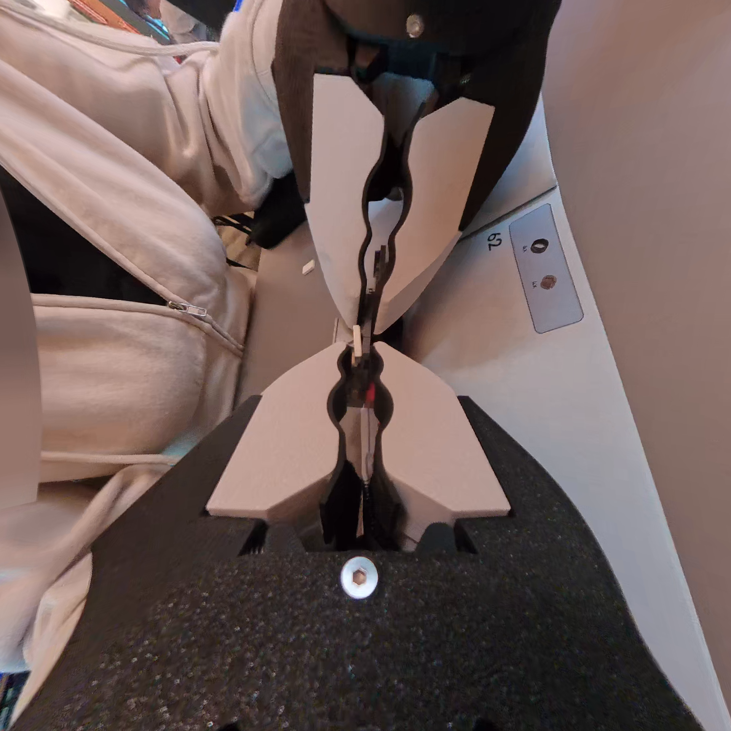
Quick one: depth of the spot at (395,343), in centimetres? about 17.2 centimetres
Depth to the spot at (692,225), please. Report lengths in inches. about 3.9 inches
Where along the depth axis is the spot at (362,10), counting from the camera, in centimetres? about 9.7 centimetres
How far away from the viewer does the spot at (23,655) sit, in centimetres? about 18.8 centimetres
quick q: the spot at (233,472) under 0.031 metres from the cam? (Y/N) N
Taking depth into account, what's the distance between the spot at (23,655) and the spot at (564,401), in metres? about 0.337 metres
